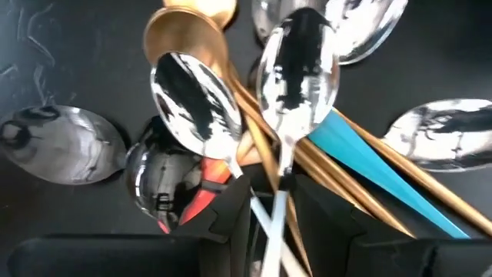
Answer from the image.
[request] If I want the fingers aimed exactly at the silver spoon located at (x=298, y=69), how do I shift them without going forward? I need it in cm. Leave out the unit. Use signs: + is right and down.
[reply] (+0.9, -4.9)
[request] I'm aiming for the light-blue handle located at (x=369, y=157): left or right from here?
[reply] right
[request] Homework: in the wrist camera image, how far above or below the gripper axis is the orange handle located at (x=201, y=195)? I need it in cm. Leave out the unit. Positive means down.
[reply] +0.6
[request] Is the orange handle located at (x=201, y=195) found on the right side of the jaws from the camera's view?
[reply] nope
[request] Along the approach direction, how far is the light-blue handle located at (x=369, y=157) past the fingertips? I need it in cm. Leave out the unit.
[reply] 0.5
